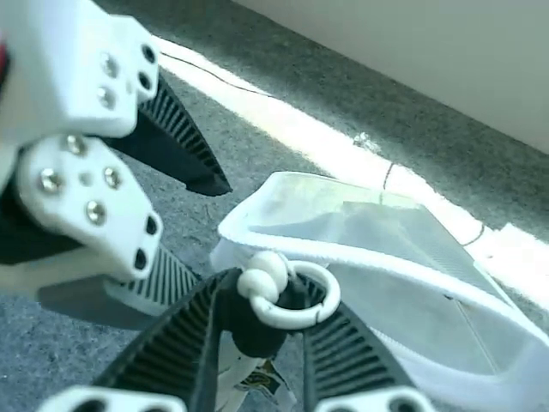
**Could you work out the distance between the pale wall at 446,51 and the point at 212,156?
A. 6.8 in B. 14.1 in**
B

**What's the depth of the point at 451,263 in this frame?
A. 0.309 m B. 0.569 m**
A

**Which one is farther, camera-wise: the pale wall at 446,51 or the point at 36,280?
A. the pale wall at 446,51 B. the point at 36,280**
A

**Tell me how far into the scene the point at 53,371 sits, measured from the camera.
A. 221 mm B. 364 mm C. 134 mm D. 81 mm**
A

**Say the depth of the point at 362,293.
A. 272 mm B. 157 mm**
A

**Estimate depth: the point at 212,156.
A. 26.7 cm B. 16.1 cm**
B

